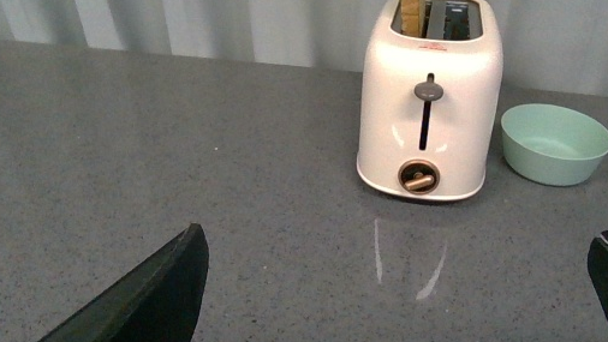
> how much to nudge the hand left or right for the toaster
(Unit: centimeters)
5.6 centimetres right
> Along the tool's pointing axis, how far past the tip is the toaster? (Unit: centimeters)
Around 28.2 centimetres
